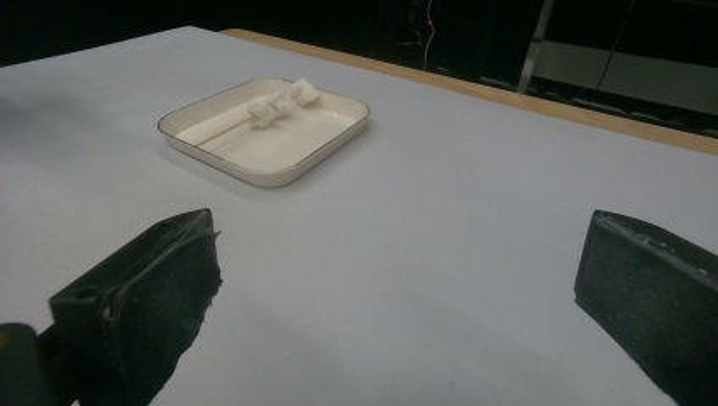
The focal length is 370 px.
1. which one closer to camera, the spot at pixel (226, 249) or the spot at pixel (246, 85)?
Between the spot at pixel (226, 249) and the spot at pixel (246, 85), the one that comes first in depth is the spot at pixel (226, 249).
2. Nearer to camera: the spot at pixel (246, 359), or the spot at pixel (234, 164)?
Looking at the spot at pixel (246, 359) and the spot at pixel (234, 164), what sits nearer the lens is the spot at pixel (246, 359).
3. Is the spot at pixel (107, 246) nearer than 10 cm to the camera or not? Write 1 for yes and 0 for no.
0
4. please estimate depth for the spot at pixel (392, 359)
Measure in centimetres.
The range from the camera to the spot at pixel (392, 359) is 17.4 cm.
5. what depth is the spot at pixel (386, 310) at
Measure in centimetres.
The spot at pixel (386, 310) has a depth from the camera of 19.5 cm.
